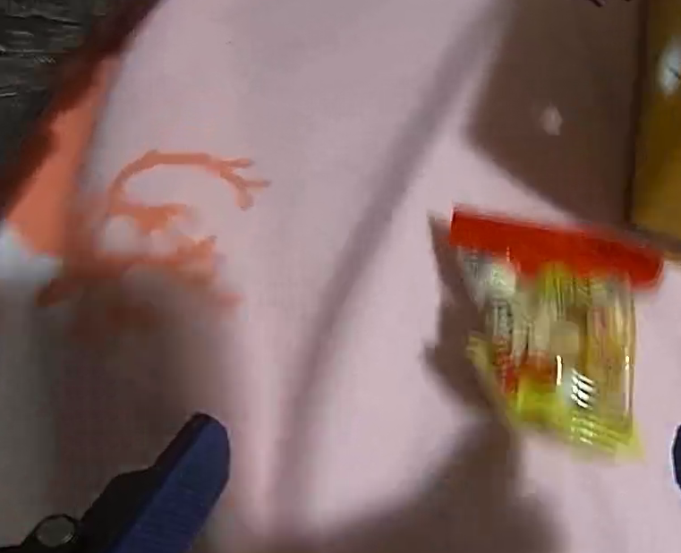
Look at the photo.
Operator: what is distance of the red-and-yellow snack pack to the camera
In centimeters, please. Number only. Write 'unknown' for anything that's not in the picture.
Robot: 15.2
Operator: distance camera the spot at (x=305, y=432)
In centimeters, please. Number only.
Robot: 17.2
